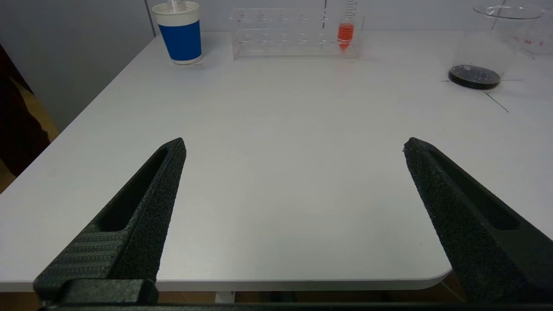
The camera sees point x=490, y=253 at a depth of 0.07 m.
From the viewpoint of this photo, point x=350, y=278 is 0.21 m away.
Of point x=383, y=238 and point x=399, y=141, the camera is closer to point x=383, y=238.
In this photo, of point x=151, y=171 and point x=205, y=140, the one closer to the camera is point x=151, y=171.
